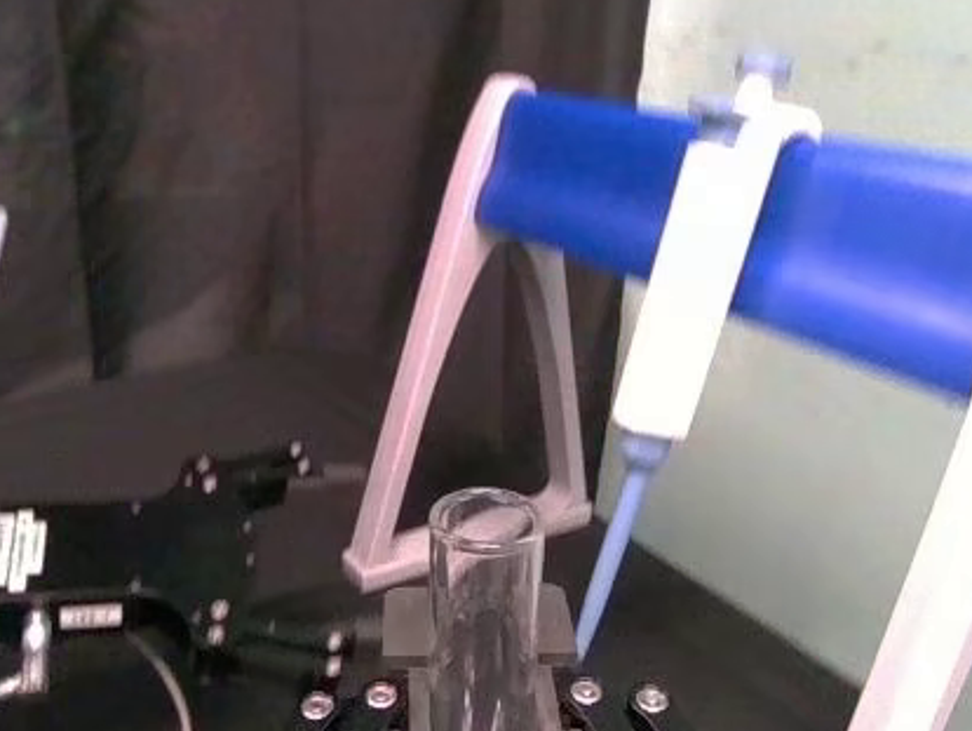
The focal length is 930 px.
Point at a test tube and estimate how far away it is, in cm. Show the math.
Pixel: (491, 612)
Opposite edges: (436, 647), (537, 648)
Size in pixels = √((537 − 436)² + (648 − 647)²) = 101 px
Real size ≈ 1.5 cm
Depth = focal length × real size / size in pixels = 930 × 1.5 / 101 = 13.8 cm
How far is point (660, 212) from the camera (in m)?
0.378
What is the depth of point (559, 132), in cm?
43.2
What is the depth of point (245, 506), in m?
0.376
